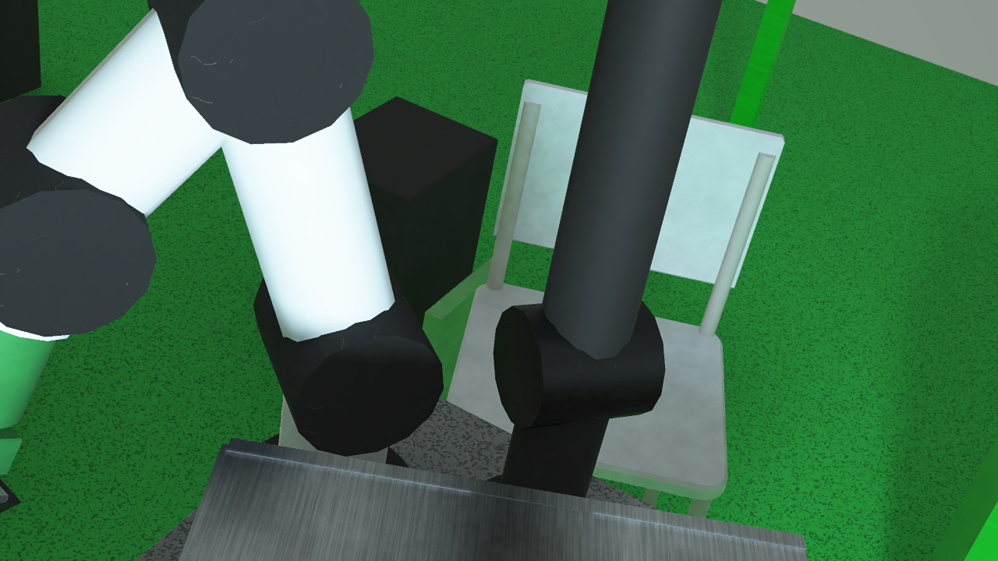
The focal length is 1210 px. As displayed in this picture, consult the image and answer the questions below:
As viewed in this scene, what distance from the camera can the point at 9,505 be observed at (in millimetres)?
792

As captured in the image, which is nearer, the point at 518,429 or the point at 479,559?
the point at 479,559

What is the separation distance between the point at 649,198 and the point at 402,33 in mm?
3414

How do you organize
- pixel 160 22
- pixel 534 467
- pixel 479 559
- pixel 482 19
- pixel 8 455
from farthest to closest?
1. pixel 482 19
2. pixel 534 467
3. pixel 8 455
4. pixel 160 22
5. pixel 479 559

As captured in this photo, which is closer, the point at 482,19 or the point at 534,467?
the point at 534,467

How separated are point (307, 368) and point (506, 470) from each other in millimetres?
198

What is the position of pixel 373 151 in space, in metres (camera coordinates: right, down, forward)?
(-0.249, -0.255, 2.401)

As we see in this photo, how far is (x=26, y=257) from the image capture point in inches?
28.37

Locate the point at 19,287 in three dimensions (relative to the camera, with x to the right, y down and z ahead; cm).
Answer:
(-28.9, 0.4, 73.1)

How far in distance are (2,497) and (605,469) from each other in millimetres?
1129

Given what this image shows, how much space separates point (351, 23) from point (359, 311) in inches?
8.71

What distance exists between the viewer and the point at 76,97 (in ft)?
2.359

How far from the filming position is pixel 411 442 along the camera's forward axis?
1.070 meters

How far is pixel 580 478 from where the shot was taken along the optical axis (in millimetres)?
908

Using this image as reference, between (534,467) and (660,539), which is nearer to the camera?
(660,539)

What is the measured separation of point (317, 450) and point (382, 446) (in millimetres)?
51

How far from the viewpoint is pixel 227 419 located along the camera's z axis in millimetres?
2399

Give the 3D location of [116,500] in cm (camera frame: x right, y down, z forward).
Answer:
(-68.7, 39.6, 217.8)

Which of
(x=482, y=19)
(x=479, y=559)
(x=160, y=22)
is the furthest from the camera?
(x=482, y=19)

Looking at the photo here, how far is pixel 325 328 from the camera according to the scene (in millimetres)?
817

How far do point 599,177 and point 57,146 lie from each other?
0.329 m

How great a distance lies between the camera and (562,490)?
90.7 cm

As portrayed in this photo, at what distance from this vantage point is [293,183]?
0.738 metres
